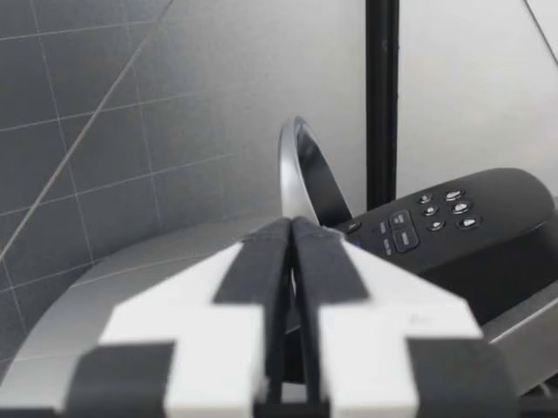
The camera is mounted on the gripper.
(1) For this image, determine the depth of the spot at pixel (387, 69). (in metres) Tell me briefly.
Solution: The distance between the lens and the spot at pixel (387, 69) is 0.432 m.
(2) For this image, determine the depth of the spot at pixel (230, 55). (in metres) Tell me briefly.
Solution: The distance between the lens and the spot at pixel (230, 55) is 0.372 m.
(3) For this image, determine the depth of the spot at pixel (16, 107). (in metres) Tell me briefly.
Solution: The distance between the lens and the spot at pixel (16, 107) is 0.309 m.
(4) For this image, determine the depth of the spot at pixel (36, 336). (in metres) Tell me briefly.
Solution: The distance between the lens and the spot at pixel (36, 336) is 0.273 m.
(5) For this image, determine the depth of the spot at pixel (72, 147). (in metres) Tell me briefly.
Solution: The distance between the lens and the spot at pixel (72, 147) is 0.334 m.
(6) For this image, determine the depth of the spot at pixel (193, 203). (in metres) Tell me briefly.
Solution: The distance between the lens and the spot at pixel (193, 203) is 0.394 m.
